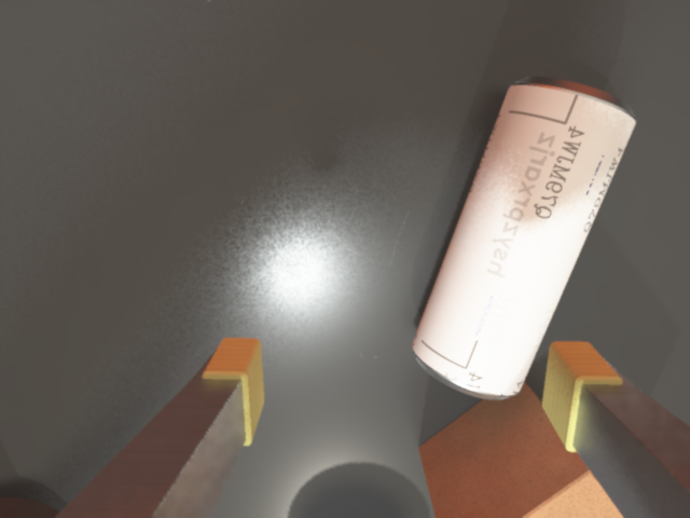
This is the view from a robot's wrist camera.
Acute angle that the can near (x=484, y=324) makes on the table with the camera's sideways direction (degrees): 72
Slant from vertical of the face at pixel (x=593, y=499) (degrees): 90
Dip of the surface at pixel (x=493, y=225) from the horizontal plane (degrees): 44
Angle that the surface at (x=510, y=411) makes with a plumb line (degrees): 0
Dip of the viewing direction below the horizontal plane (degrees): 77
